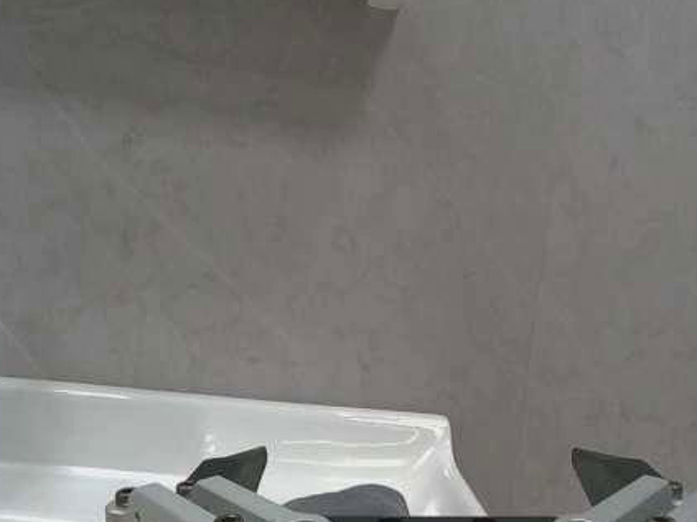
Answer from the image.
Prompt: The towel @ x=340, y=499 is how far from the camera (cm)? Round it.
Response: 44 centimeters.

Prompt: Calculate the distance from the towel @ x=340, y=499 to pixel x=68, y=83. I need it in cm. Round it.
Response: 41 centimeters.

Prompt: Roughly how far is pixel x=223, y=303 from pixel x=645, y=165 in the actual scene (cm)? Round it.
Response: 42 centimeters.

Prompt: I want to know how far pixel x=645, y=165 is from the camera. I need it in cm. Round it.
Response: 61 centimeters.

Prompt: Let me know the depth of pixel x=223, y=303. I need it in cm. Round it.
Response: 58 centimeters.

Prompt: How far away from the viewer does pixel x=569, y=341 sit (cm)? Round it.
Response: 61 centimeters.

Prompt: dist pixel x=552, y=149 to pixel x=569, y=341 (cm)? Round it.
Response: 19 centimeters.

